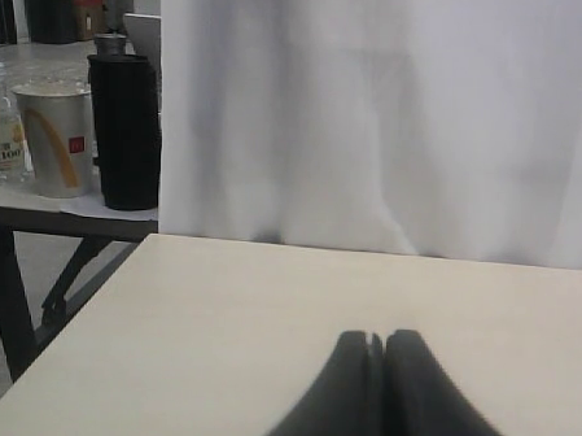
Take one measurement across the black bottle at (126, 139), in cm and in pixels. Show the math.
Physical size: about 22.1 cm
Opposite edges: (119, 34), (131, 210)
Apparent size = sqrt((131 - 119)^2 + (210 - 34)^2) = 176 px
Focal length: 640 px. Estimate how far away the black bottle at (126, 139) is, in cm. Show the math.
Depth = focal length * physical size / apparent size = 640 * 22.1 / 176 = 80.4 cm
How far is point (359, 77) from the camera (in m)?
0.630
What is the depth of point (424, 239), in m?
0.707
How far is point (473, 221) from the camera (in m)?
0.697
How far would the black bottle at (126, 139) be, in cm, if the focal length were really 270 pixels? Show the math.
Depth = focal length * physical size / apparent size = 270 * 22.1 / 176 = 33.9 cm
